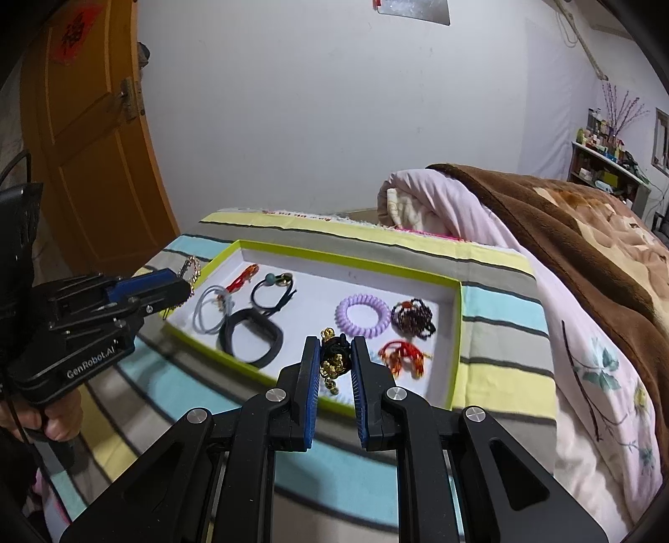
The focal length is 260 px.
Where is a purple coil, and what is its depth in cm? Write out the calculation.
Position in the image: (377, 304)
Opposite edges: (335, 312), (390, 319)
Size in the image = √((390 - 335)² + (319 - 312)²) = 55 px
Real size ≈ 5.3 cm
Distance = focal length × real size / size in the image = 260 × 5.3 / 55 = 25.1 cm
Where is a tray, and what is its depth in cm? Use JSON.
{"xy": [326, 277], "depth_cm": 29.7}
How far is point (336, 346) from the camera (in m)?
0.121
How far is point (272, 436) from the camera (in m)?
0.061
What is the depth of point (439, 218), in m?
0.511
